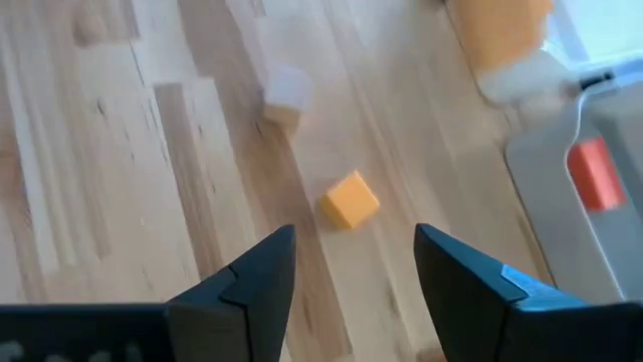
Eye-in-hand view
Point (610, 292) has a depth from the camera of 239mm.
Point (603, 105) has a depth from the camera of 300mm.
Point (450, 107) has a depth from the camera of 308mm.
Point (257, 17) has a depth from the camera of 276mm.
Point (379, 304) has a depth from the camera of 252mm.
